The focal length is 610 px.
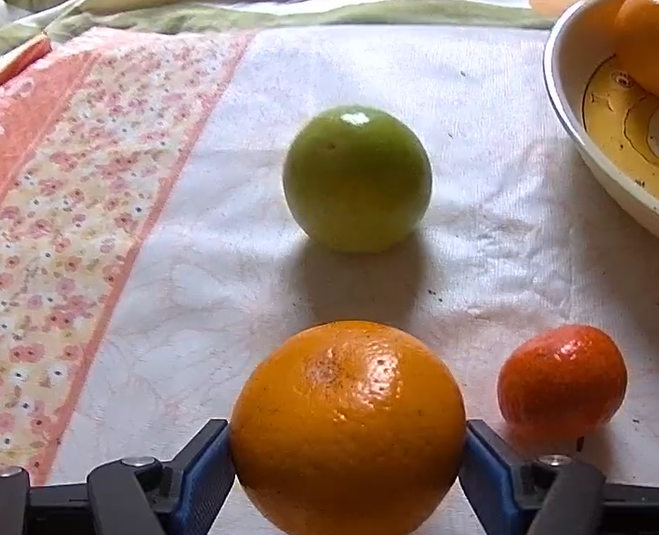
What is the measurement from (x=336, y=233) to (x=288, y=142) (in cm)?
8.3

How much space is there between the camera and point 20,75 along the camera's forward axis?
0.374m

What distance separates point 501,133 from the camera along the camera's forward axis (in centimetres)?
26.2

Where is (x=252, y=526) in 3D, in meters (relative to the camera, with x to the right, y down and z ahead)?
(-0.024, 0.081, 0.178)

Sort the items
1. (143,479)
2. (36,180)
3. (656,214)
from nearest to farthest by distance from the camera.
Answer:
1. (143,479)
2. (656,214)
3. (36,180)

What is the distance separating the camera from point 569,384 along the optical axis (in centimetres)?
15.9

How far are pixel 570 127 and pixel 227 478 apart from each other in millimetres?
168

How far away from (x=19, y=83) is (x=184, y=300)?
24.4 cm

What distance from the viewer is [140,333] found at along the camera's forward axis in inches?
9.09

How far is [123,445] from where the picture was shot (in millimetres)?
203

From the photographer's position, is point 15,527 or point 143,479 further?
point 143,479

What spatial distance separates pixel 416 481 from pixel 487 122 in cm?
19.6

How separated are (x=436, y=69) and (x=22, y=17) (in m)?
0.885

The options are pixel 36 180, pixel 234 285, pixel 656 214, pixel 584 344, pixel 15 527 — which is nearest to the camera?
pixel 15 527

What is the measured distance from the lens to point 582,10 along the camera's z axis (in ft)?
0.834

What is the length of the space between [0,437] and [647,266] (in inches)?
10.27

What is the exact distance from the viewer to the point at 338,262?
0.234m

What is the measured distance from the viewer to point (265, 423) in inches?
4.71

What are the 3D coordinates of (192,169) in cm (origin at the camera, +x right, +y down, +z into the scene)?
(-6.5, -4.7, 28.4)

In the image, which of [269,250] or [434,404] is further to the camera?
[269,250]

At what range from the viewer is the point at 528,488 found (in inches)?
3.68

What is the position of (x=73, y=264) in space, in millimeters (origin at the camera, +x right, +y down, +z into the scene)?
(-116, -2, 261)

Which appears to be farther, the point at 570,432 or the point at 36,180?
the point at 36,180
